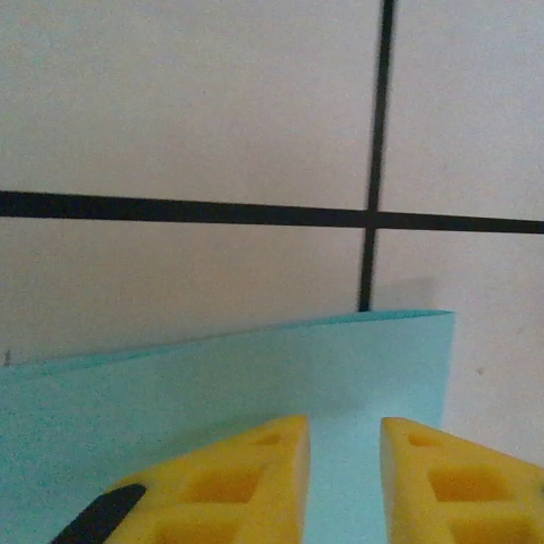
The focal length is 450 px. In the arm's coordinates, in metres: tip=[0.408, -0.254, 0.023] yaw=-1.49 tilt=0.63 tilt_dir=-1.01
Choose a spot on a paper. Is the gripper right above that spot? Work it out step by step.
Paper: pixel (68, 425)
Where the gripper would land: (313, 413)
Error right in the picture ≈ -0.048 m
Error up in the picture ≈ 0.010 m (as if seen from straight overhead; perspective puts the point's pixel below the landing spot)
Picture right, in the arm's axes = (cos(yaw), sin(yaw)) = (cos(-1.49), sin(-1.49)) = (0.081, -0.997)
Picture up, in the arm's axes = (-sin(yaw), cos(yaw)) = (0.997, 0.081)
Move = error right * picture right + error up * picture up = -0.048 * (0.081, -0.997) + 0.010 * (0.997, 0.081) = (0.006, 0.049) m
New position = tip + move = (0.408, -0.254) + (0.006, 0.049) = (0.414, -0.205) m
Distance to move = sqrt(0.006^2 + 0.049^2) = 0.049 m
Lined up (within 0.02 m)? 0.049 >= 0.02, so no
